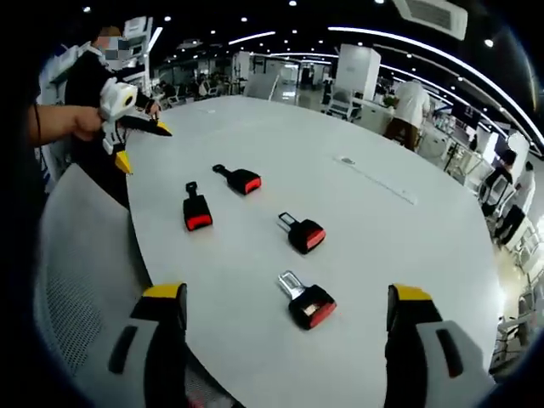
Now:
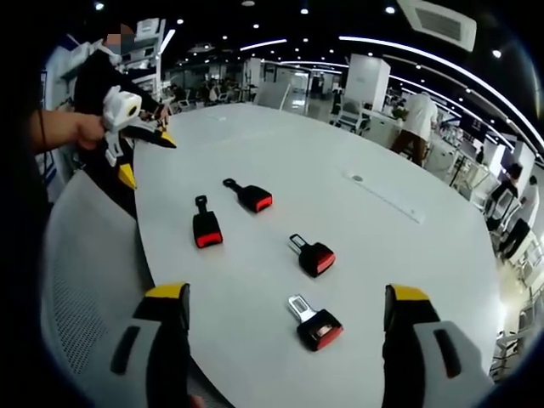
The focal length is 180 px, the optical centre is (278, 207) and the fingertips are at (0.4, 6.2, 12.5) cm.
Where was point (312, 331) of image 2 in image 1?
[304, 307]
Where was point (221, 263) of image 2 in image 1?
[211, 245]
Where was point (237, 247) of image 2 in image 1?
[227, 228]
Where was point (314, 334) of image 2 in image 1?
[306, 311]
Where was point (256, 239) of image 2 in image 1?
[245, 219]
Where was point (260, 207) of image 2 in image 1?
[249, 189]
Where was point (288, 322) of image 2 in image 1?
[279, 299]
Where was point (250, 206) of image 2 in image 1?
[239, 188]
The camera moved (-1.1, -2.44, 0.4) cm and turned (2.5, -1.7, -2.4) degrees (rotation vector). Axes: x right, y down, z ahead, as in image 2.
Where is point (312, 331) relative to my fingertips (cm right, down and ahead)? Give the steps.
In image 1: (304, 307)
Lens distortion: too large to triangulate
Depth ≈ 18.2 cm
Right of the camera ≈ 4.2 cm
Down from the camera ≈ 15.3 cm
Offset = (right, down, depth) − fingertips = (4.2, 15.3, 18.2) − (0.4, 6.2, 12.5) = (3.8, 9.1, 5.7) cm
Between the fingers? no
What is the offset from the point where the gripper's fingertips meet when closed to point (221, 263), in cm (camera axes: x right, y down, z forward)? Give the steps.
In image 1: (211, 245)
Lens distortion: too large to triangulate
Depth ≈ 28.0 cm
Right of the camera ≈ -9.6 cm
Down from the camera ≈ 9.4 cm
Offset = (right, down, depth) − fingertips = (-9.6, 9.4, 28.0) − (0.4, 6.2, 12.5) = (-10.0, 3.2, 15.5) cm
Between the fingers? no
